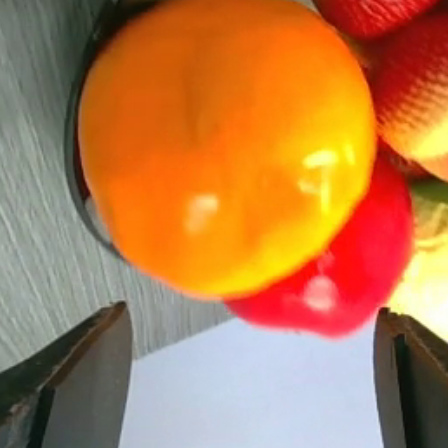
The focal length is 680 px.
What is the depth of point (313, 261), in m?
0.218
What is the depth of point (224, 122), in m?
0.146
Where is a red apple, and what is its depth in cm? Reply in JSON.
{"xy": [339, 273], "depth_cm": 22.2}
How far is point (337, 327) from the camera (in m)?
0.238
